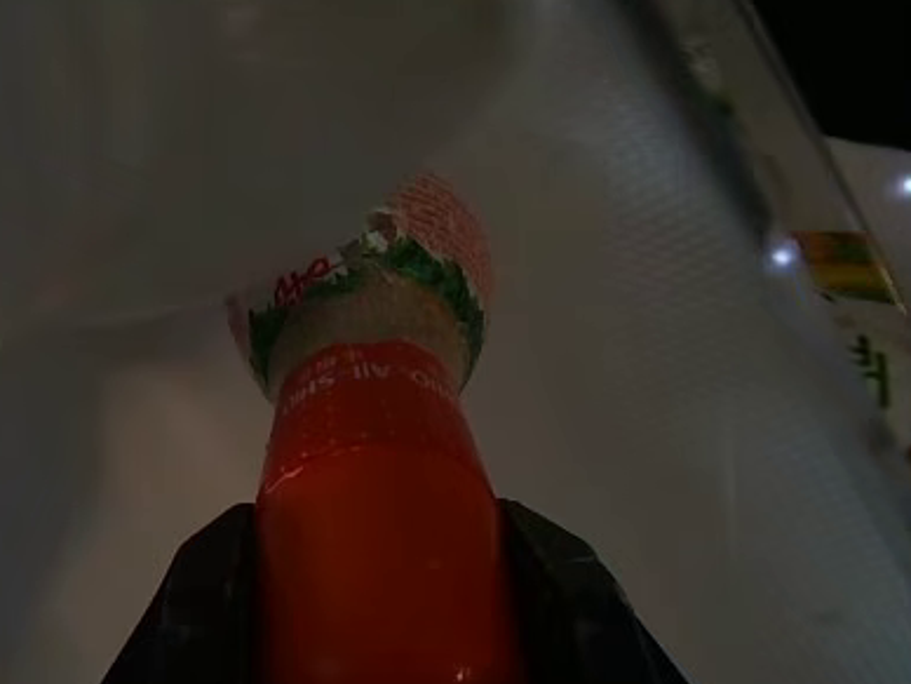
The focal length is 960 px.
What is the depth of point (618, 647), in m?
0.08
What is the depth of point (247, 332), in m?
0.14
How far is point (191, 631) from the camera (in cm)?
8.0
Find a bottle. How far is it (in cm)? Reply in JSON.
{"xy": [388, 664], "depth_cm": 7.9}
